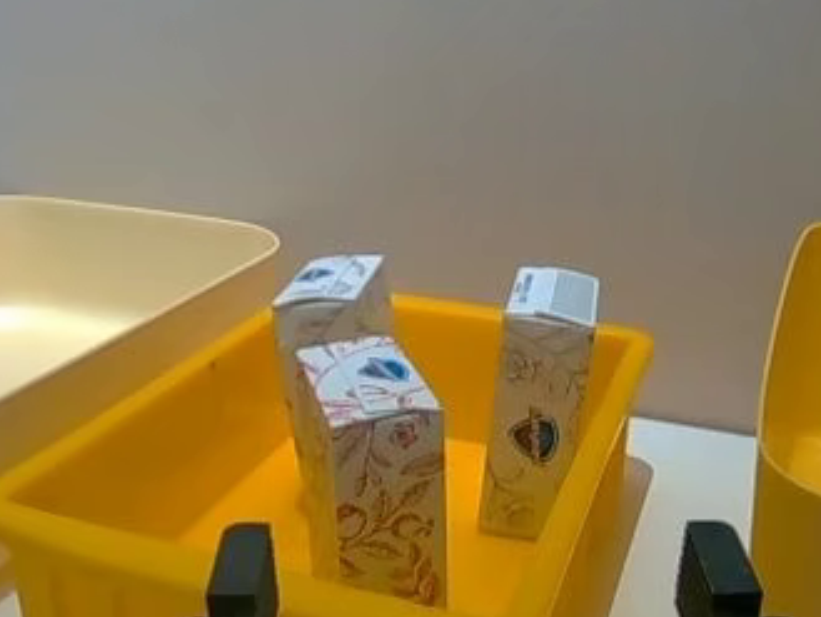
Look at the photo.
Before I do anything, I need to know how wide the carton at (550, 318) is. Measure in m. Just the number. 0.034
